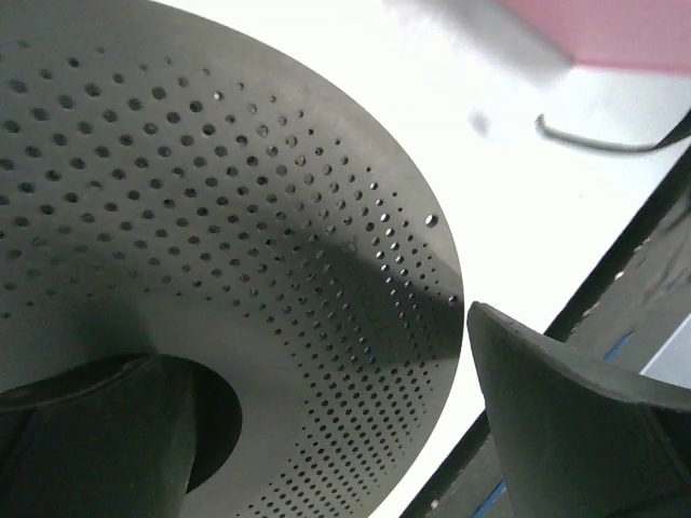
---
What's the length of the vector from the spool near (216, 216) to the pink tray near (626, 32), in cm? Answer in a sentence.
It's about 15.1 centimeters.
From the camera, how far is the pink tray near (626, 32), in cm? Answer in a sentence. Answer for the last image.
It's 14.4 centimeters away.
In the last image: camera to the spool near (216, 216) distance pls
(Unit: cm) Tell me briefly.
9.2 centimeters, roughly.
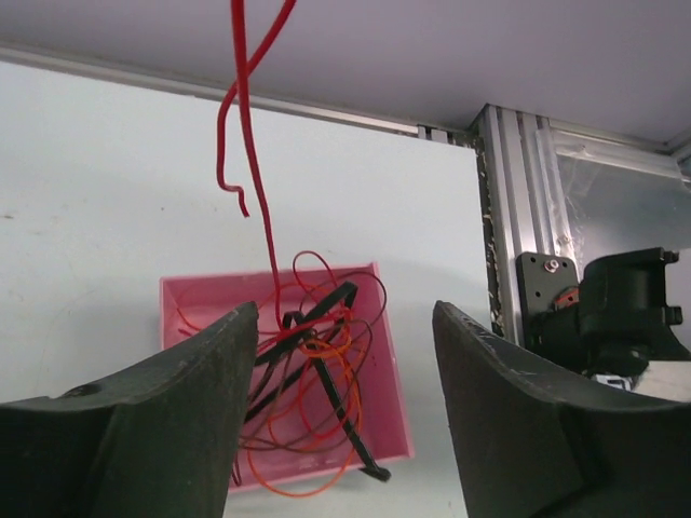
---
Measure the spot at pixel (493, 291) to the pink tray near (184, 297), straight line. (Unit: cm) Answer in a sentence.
That's roughly 31.3 centimeters.
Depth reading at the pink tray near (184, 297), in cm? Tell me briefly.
Approximately 34.6 centimeters.
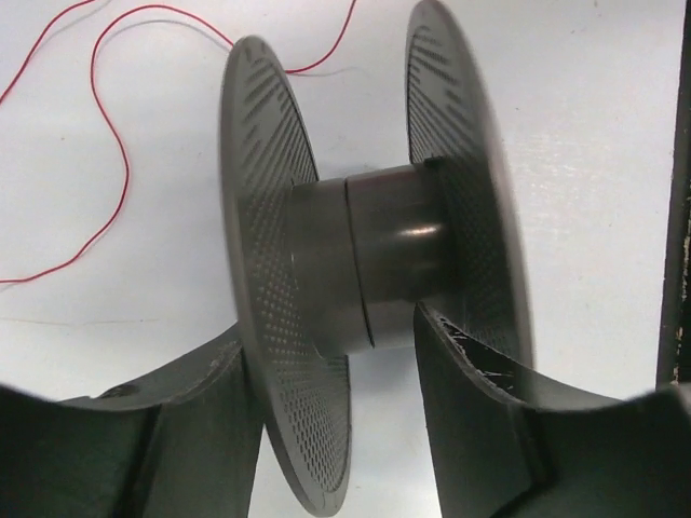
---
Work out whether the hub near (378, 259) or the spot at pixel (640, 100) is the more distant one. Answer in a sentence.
I think the spot at pixel (640, 100).
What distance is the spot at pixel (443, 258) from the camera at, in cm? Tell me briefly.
Close to 15.4 centimeters.
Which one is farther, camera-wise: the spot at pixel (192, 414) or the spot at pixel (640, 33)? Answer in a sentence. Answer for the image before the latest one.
The spot at pixel (640, 33) is deeper.
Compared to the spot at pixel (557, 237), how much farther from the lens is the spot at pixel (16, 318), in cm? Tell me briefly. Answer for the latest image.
Something like 7.0 centimeters.
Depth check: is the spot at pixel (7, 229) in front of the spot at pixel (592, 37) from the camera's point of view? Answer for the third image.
No.
